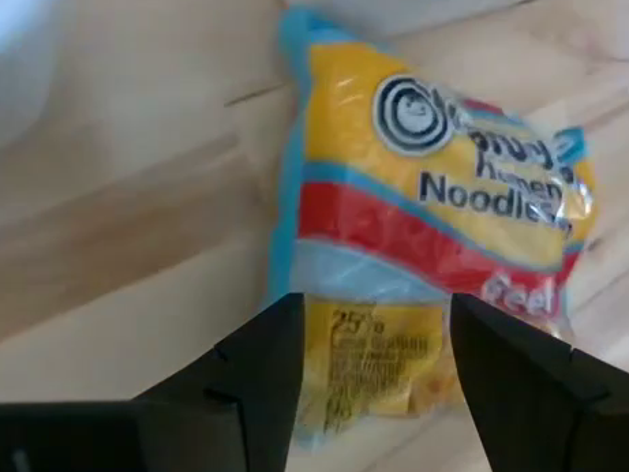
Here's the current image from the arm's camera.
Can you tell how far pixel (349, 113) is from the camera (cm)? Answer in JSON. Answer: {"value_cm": 11.4}
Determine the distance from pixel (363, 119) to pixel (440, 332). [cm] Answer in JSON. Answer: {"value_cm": 6.1}
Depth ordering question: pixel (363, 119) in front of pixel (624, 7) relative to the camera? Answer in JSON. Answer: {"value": true}
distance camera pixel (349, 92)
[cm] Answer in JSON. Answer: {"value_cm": 11.4}
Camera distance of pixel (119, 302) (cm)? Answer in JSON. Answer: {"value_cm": 12.5}
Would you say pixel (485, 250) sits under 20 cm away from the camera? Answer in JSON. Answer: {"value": true}
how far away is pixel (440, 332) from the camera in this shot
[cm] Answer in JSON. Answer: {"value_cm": 12.0}
